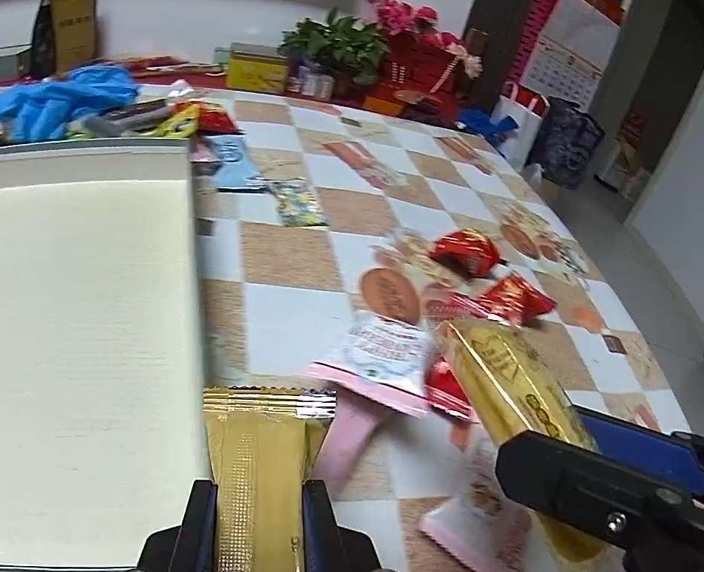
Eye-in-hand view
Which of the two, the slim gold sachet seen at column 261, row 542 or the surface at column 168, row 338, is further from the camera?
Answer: surface at column 168, row 338
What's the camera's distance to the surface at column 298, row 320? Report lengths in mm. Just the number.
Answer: 244
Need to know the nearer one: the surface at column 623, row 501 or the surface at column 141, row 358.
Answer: surface at column 623, row 501
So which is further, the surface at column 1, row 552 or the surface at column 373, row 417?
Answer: surface at column 373, row 417
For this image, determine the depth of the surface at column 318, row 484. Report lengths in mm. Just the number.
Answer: 106
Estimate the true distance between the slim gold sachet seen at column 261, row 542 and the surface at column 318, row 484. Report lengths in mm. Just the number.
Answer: 21
